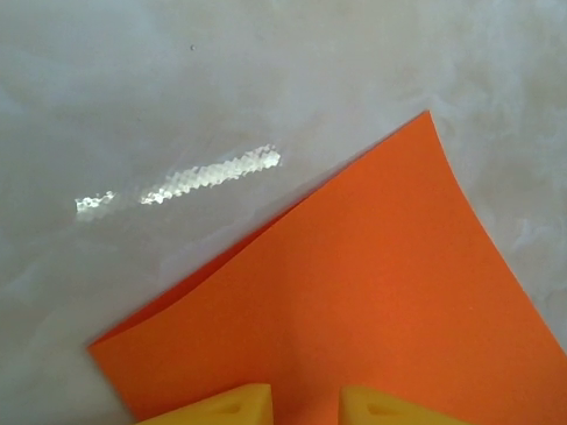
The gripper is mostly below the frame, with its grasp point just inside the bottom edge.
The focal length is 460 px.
the paper seen at (402, 295) distance (gripper tips)	39 millimeters
